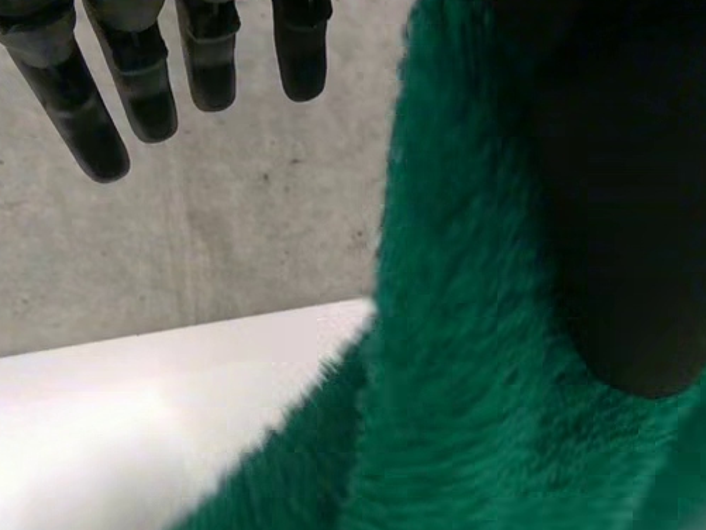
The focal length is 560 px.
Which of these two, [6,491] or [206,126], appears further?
[206,126]

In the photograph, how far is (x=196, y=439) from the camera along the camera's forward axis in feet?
1.01

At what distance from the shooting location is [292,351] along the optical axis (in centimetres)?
47.1

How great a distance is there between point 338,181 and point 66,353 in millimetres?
347

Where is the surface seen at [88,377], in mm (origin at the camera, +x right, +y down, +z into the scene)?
(-215, 91, 431)

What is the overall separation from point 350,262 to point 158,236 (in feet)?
0.75

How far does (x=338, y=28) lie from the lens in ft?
2.09

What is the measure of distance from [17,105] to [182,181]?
0.16 metres

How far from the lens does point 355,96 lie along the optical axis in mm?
656

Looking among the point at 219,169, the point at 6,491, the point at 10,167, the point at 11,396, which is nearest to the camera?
the point at 6,491

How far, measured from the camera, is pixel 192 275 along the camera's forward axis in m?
0.58

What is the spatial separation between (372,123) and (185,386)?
403 mm

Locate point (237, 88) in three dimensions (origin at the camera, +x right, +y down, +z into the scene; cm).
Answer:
(-12.3, -18.7, 58.9)

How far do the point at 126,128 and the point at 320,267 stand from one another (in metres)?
0.26

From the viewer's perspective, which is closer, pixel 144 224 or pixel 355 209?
pixel 144 224

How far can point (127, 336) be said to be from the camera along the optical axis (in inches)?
21.84

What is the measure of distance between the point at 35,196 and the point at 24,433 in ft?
0.88

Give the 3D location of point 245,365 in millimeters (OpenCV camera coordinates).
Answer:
(-87, 82, 441)

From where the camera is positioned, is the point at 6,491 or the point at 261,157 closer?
the point at 6,491

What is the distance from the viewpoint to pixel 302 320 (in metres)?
0.58

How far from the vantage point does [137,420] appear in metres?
0.34

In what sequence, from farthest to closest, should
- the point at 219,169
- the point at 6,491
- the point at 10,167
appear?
the point at 219,169
the point at 10,167
the point at 6,491

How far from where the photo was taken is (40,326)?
51.6cm
